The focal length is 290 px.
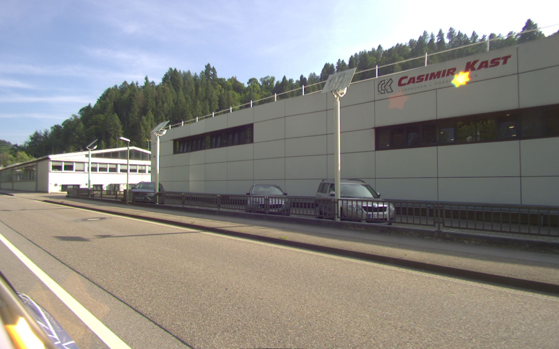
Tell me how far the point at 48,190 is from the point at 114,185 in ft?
23.2

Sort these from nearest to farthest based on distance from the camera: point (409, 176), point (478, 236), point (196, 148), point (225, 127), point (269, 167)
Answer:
1. point (478, 236)
2. point (409, 176)
3. point (269, 167)
4. point (225, 127)
5. point (196, 148)

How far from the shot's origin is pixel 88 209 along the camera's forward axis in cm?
1515

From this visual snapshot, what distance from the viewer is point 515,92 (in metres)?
11.9

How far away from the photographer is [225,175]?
23.3 m

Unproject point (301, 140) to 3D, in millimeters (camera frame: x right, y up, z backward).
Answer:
(1695, 2078, -18634)

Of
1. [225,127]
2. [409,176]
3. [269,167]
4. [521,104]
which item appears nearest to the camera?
[521,104]

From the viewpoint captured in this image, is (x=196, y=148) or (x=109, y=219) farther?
(x=196, y=148)

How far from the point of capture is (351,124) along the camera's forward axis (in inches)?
653

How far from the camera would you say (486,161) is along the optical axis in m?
12.4

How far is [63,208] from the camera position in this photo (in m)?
16.6

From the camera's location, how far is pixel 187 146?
28203mm

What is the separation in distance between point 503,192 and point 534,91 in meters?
4.01

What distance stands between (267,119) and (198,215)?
10.5 metres

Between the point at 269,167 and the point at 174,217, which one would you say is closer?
the point at 174,217

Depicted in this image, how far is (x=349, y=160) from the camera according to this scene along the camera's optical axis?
16.6 metres

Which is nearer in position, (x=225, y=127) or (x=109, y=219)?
(x=109, y=219)

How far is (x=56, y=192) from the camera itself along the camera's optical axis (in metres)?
35.6

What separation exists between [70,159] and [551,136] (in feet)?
147

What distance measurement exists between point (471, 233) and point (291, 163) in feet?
37.8

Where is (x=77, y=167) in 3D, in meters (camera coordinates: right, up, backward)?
(-25.45, 0.69, -37.39)

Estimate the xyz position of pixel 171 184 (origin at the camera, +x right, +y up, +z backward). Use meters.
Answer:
(-10.52, -1.04, -29.47)

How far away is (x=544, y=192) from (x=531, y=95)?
372 cm
